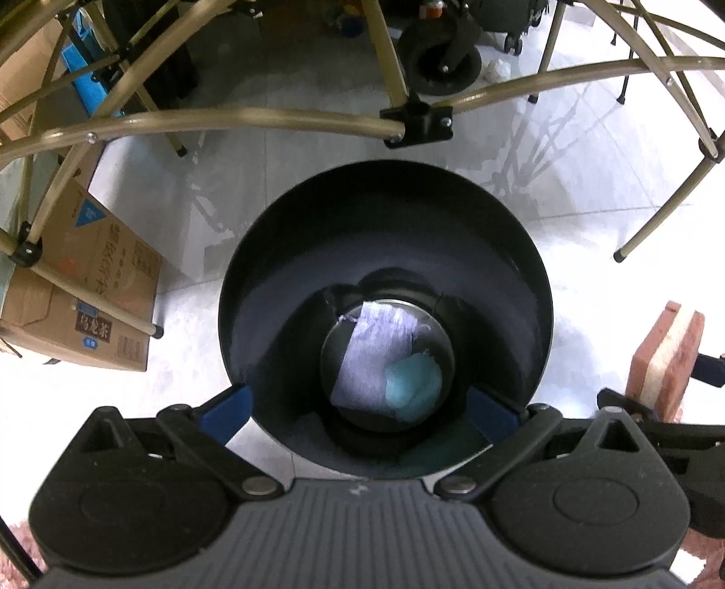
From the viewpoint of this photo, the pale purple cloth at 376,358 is 16.9 in away.
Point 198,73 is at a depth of 30.5 in.
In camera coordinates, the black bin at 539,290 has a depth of 8.1 in.
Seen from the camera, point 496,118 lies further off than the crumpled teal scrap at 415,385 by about 8.2 in.
